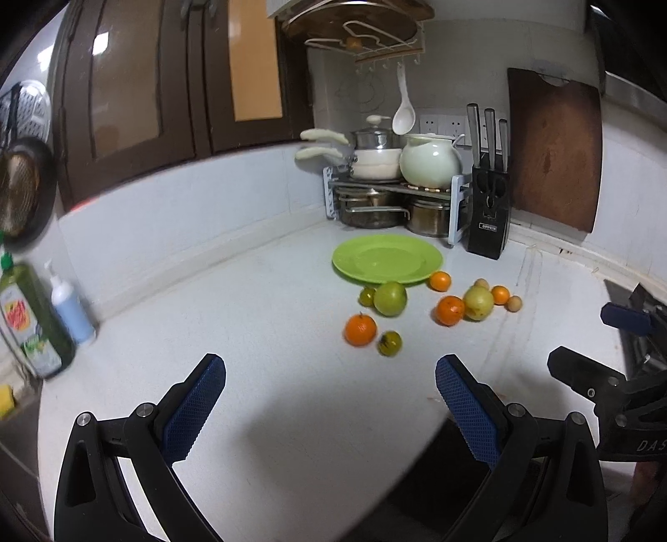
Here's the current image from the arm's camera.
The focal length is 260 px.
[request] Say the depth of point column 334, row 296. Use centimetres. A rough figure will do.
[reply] About 43 centimetres from the camera.
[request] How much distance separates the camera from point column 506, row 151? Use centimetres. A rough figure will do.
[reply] The camera is 35 centimetres from point column 506, row 151.
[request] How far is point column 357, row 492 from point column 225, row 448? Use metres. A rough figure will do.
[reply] Somewhere around 0.13 metres.
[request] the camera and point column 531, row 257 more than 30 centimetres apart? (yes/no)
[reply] yes
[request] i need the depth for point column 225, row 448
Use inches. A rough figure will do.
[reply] Point column 225, row 448 sits about 8 inches away.
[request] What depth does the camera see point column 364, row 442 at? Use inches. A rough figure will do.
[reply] It's 8 inches away.
